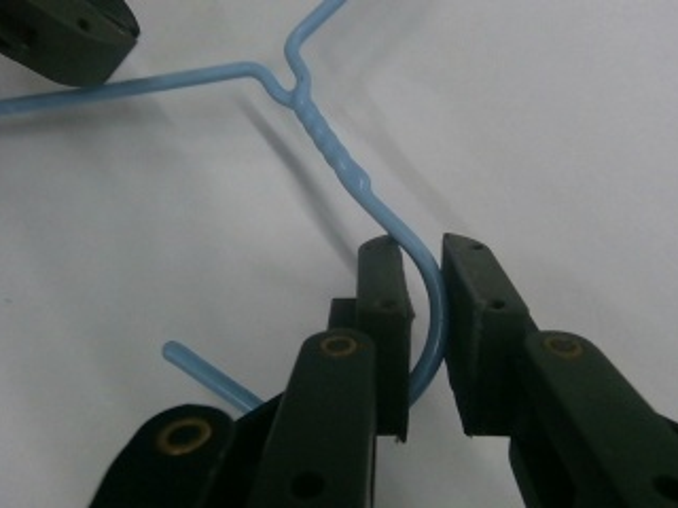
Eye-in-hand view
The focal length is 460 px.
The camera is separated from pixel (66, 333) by 0.138 m.
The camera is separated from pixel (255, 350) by 0.131 m.
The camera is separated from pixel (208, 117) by 0.150 m.
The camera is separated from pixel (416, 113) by 0.144 m.
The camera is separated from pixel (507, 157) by 0.137 m.
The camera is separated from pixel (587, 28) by 0.145 m.
